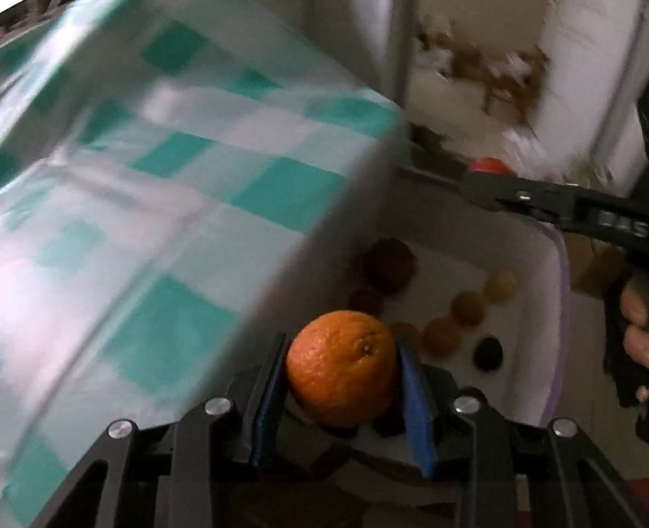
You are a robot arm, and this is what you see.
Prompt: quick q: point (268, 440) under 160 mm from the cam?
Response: yes

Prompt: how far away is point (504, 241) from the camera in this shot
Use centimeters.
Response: 40.8 cm or so.

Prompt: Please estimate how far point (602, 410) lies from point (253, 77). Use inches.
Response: They're about 47.8 in apart.

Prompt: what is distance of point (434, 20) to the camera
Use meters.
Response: The camera is 2.034 m from point (434, 20).

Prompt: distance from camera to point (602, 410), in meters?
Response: 0.702 m.

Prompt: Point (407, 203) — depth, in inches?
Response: Approximately 17.7 in.

